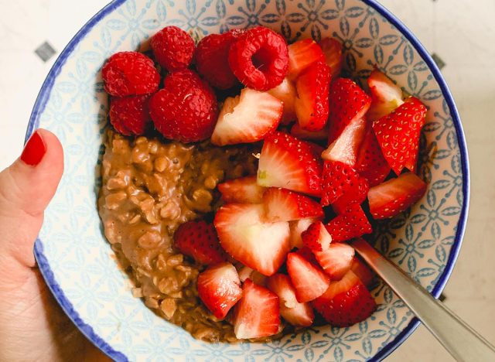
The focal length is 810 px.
> How far back from the lens is the sliced strawberry seen at (401, 134)? Report lengths in centimeters. Roughly is fine.
26 centimetres
> Depth estimate for the red raspberry seen at (184, 107), please. Report lengths in centimeters. Roughly is fine.
27 centimetres
> Using depth, how far is the sliced strawberry seen at (401, 134) from the red raspberry seen at (184, 107)? Report lengths in centimeters. Roughly is fine.
7 centimetres
> The surface at (255, 230) from the surface at (289, 300), distance? Report lengths in centimeters. Roughly is fine.
3 centimetres
> Depth reading at the strawberry slice with white core seen at (252, 237)? Report lengths in centimeters. Roughly is fine.
27 centimetres
> Distance of the surface at (204, 189) from the lens? Report lengths in centimeters. Roughly is fine.
28 centimetres
> Depth to the surface at (289, 300), please. Report lengths in centimeters. Roughly is fine.
28 centimetres
